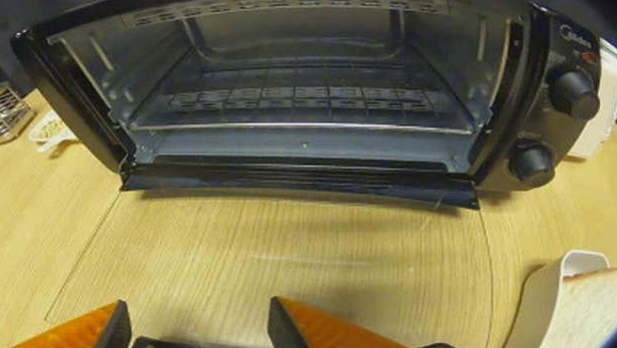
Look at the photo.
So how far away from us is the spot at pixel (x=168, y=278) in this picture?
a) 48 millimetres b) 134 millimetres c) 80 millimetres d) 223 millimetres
d
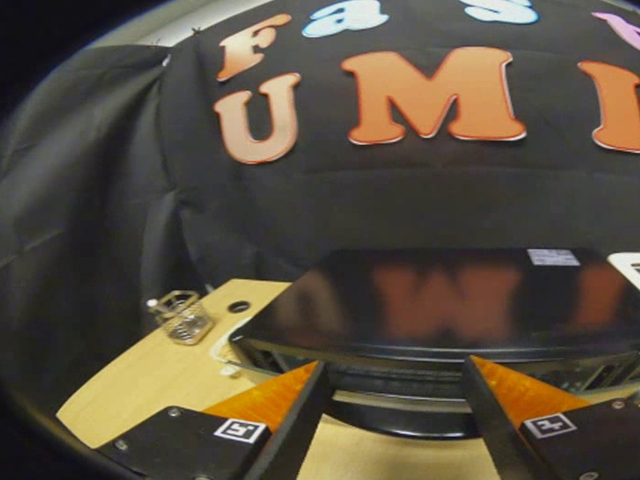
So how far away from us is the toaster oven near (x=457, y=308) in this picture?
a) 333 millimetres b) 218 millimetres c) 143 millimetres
b
